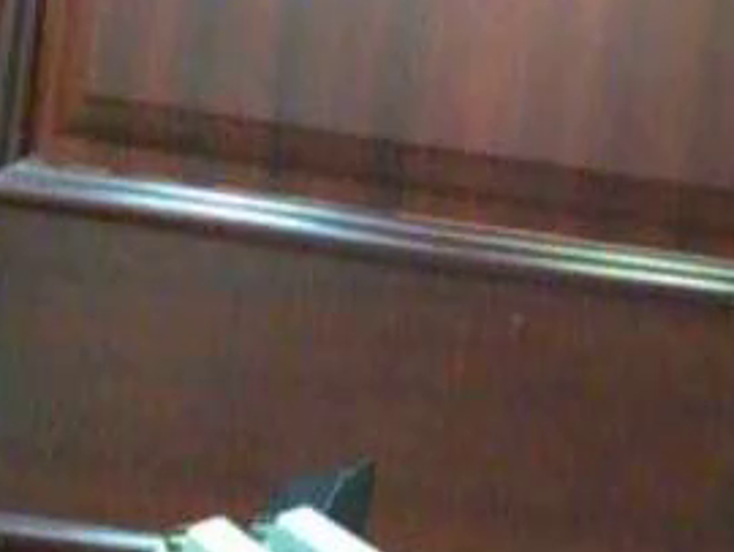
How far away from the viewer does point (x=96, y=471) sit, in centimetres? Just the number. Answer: 48.7
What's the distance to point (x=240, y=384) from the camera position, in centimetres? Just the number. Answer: 47.6
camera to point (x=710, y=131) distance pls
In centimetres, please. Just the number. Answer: 43.9
